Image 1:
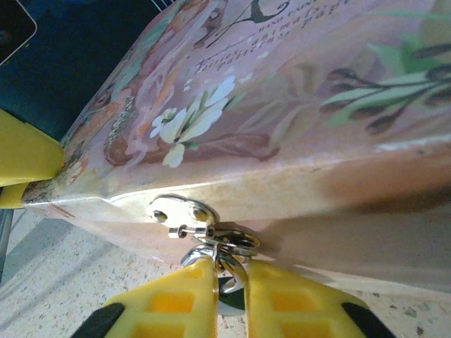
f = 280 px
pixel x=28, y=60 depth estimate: 55 cm.
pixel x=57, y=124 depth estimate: 61 cm.
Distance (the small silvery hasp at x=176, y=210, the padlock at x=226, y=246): 2 cm.
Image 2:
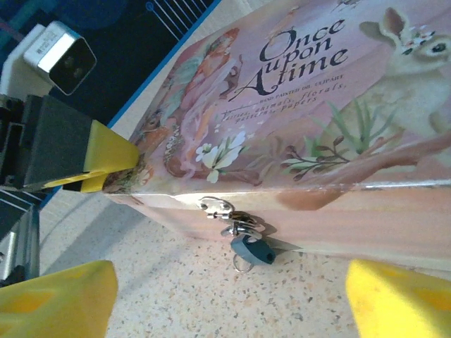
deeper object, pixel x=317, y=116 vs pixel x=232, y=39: Pixel x=232, y=39.
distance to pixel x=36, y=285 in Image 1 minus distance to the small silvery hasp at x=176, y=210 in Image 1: 20 cm.
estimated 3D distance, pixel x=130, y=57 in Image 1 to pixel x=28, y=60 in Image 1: 51 cm.
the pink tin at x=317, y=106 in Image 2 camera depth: 12 cm.
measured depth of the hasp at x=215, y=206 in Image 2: 14 cm.
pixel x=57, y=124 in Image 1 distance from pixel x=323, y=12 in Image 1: 68 cm.
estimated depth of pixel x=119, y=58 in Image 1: 63 cm.
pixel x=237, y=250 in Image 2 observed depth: 18 cm.
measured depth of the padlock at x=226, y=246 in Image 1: 8 cm.
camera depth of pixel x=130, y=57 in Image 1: 19 cm.
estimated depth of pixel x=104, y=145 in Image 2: 18 cm.
